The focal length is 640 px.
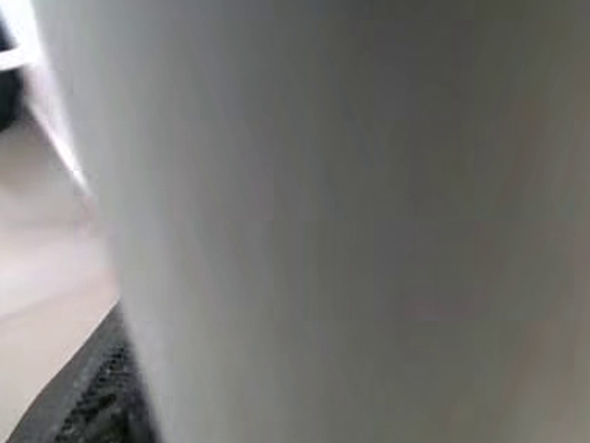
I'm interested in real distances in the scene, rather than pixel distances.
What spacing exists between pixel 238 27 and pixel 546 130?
0.021 m

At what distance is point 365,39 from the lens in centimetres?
3.8

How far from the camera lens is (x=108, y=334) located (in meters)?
0.074

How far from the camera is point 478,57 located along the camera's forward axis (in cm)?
3.8

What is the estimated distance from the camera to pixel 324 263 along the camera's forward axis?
4.7 centimetres

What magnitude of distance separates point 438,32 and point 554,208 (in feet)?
0.052

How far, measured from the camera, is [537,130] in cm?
4.0

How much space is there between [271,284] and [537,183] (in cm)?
2.1

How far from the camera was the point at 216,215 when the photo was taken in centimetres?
4.8

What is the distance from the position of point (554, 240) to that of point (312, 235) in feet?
0.059

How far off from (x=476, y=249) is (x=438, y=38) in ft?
0.052

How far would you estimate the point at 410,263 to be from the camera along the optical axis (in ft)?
0.150

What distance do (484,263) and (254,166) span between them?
0.059ft

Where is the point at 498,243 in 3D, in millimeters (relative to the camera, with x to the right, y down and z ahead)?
(15, 2, 45)

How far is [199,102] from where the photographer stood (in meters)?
0.044

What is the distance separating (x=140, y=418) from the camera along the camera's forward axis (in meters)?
0.065

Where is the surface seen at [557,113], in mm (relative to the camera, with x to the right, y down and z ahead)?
(17, -7, 40)

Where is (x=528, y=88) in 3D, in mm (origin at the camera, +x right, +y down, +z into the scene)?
(15, -8, 39)
